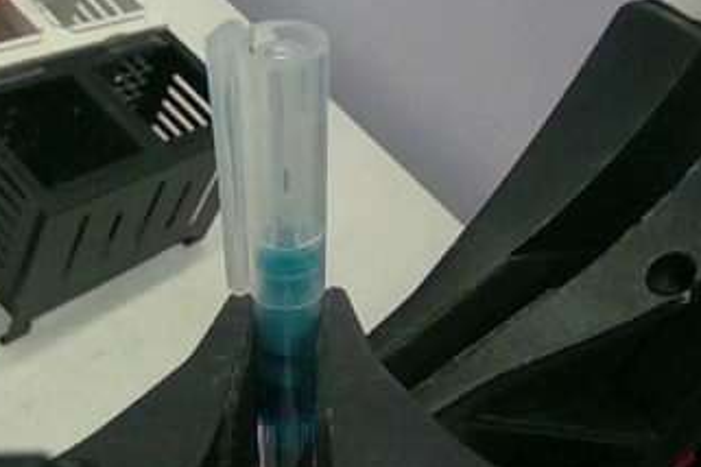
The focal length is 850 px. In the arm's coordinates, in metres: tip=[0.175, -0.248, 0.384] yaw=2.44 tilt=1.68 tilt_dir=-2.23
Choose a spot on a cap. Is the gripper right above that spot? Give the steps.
Cap: at (271, 145)
Where the gripper would land: below the picture
Gap right in the picture ≈ -0.022 m
Gap up in the picture ≈ -0.009 m (measured in the arm's xy plane; from this camera angle, the point appears above the landing spot)
Picture right, in the arm's axes = (cos(yaw), sin(yaw)) = (cos(2.44), sin(2.44)) = (-0.764, 0.645)
Picture up, in the arm's axes = (-sin(yaw), cos(yaw)) = (-0.645, -0.764)
Move = gap right * picture right + gap up * picture up = -0.022 * (-0.764, 0.645) + (-0.009) * (-0.645, -0.764) = (0.023, -0.007) m
New position = tip + move = (0.175, -0.248) + (0.023, -0.007) = (0.198, -0.255) m
Distance to move = sqrt(0.023^2 + (-0.007)^2) = 0.024 m
Lined up (within 0.02 m)? 0.024 >= 0.02, so no
